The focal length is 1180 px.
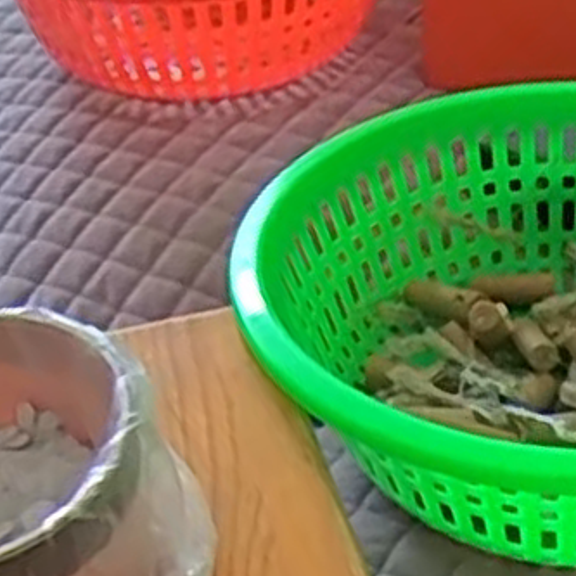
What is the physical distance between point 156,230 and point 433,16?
9.95 inches

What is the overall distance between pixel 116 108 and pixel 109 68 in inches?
1.14

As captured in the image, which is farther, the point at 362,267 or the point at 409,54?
the point at 409,54

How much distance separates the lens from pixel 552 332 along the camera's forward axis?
63.5cm

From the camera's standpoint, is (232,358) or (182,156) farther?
(182,156)

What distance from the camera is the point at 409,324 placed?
0.67 meters

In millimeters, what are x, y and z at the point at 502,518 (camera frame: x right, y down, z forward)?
(91, 97, 493)

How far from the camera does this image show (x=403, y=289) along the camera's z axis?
2.240 ft

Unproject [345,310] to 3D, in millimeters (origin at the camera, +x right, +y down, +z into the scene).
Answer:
(32, 12, 653)

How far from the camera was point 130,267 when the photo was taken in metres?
0.71

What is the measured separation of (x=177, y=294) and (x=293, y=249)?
0.12 m

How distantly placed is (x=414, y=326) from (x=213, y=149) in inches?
7.73

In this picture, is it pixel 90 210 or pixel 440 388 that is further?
pixel 90 210

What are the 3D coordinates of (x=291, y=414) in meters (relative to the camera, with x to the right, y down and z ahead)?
(0.002, 0.054, 0.507)

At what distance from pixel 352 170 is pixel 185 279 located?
128 mm

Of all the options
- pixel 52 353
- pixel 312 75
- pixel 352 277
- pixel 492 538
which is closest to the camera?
pixel 52 353

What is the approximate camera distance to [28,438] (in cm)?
45.7

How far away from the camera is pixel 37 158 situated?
0.80 m

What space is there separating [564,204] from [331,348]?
0.569 feet

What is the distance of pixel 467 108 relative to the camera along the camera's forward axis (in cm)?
67.2

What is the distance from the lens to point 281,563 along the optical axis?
0.45 metres

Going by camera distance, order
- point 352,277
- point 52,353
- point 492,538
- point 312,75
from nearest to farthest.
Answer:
1. point 52,353
2. point 492,538
3. point 352,277
4. point 312,75

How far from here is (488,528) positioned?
50.3cm
